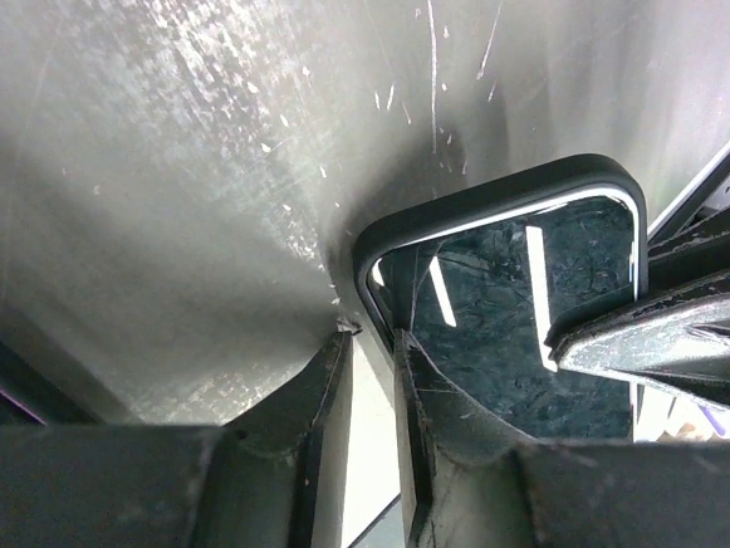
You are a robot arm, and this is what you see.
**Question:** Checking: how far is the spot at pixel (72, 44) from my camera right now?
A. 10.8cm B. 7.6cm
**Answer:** B.

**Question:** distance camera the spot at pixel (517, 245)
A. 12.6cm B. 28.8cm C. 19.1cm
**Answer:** A.

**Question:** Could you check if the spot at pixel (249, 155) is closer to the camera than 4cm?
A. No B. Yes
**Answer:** A.

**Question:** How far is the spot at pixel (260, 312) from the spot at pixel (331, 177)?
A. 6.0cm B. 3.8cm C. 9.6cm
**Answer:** B.

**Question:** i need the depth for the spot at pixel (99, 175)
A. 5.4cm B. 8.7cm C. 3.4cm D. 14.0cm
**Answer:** B.

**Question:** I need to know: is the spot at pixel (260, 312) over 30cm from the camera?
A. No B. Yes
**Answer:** A.

